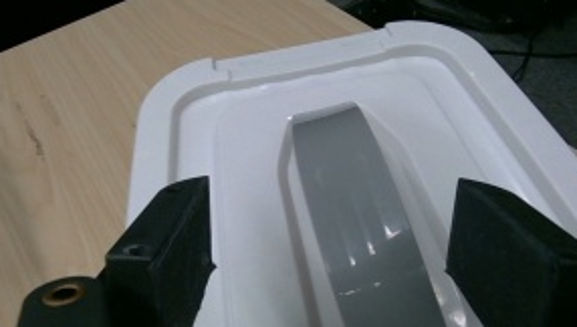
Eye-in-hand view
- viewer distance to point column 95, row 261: 30.9 cm.
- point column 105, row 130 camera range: 40.1 cm.
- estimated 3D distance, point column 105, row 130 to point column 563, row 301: 39.7 cm.
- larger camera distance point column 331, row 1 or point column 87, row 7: Point column 331, row 1.
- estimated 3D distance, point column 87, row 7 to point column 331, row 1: 113.2 cm.
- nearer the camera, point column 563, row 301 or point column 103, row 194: Point column 563, row 301.
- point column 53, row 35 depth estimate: 51.9 cm.
